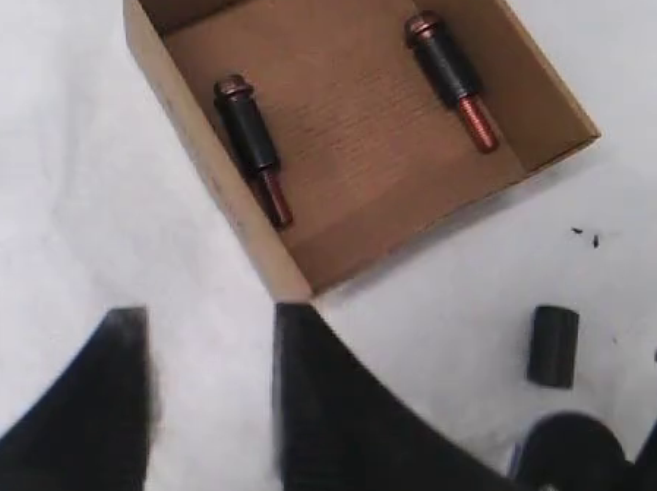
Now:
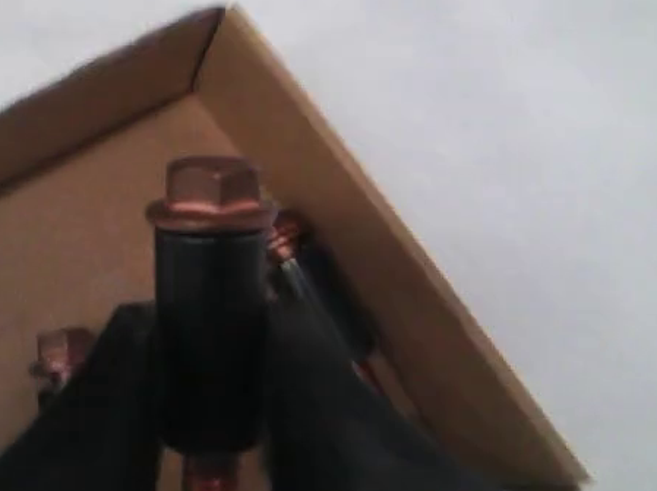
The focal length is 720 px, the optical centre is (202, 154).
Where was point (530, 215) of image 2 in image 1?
[637, 45]
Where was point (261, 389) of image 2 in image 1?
on the gripper
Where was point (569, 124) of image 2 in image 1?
out of view
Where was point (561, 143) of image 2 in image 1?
out of view
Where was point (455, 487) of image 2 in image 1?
on the gripper
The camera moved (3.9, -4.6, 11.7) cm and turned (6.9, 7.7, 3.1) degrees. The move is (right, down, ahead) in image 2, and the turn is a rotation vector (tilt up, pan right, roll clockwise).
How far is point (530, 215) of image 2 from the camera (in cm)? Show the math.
Same point in image 1: (637, 45)
Lens distortion: small
Corrected for the turn = (637, 45) rotated by (-6.9, -7.7, -3.1) degrees = (506, 118)
Shift in y = 118 - 215 = -97 px
Pixels from centre = 118 - 154 = -36 px
Depth = (focal length * move down - pixels from centre * move ahead) / shift = (720 * (-4.6) - (-36) * 11.7) / (-97) = (-3312 - (-421.2)) / (-97) = -2890.8 / (-97) = 29.8 cm
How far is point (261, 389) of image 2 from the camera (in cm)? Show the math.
Same point in image 1: it moves with the camera, so can't triangulate
Estimated depth ~ 10.7 cm
